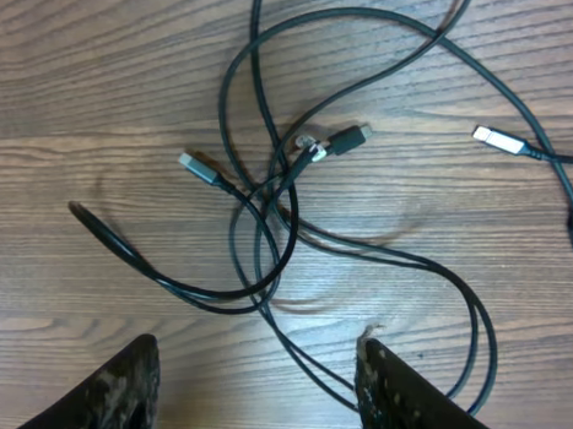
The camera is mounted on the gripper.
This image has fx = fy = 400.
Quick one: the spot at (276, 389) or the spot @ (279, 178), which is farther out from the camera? the spot at (276, 389)
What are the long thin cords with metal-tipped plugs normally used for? They are used to charge devices or carry data between them.
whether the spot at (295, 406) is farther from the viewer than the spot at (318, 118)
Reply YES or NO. YES
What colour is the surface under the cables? Brown
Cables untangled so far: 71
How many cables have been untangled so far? 71 cables
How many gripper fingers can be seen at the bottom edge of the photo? Two
